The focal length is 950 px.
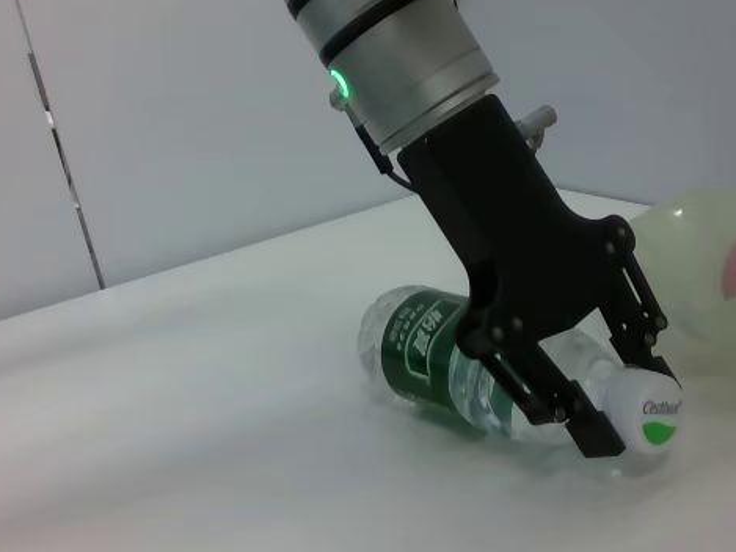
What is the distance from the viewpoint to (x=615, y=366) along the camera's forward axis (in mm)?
396

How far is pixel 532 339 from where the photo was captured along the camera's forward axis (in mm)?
358

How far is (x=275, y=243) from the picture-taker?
2.950 ft

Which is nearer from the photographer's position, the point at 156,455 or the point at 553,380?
the point at 553,380

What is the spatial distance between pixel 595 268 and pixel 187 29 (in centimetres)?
59.0

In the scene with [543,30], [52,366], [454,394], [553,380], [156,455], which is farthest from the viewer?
[543,30]

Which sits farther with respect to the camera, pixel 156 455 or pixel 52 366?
pixel 52 366

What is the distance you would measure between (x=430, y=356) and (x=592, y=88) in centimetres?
43.2

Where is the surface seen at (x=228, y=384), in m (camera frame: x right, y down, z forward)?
(-0.086, 0.067, 0.590)

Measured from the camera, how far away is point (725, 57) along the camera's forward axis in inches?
25.58

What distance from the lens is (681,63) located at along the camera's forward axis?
0.690m

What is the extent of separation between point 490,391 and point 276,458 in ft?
0.407

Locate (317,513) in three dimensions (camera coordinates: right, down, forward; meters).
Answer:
(-0.022, 0.105, 0.426)

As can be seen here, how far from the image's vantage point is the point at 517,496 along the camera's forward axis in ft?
1.332

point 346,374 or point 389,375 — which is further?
point 346,374

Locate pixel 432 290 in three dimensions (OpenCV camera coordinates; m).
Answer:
(0.034, 0.008, 0.495)

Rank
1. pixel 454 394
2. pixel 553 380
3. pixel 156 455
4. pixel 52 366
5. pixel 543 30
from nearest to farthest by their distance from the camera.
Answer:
pixel 553 380, pixel 454 394, pixel 156 455, pixel 52 366, pixel 543 30

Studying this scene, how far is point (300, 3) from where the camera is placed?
1.191 feet

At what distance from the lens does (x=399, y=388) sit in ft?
1.538

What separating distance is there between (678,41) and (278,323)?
1.165 feet

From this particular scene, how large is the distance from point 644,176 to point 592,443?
0.434 m

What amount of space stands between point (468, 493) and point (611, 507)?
6.3 centimetres

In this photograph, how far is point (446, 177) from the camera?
13.88 inches
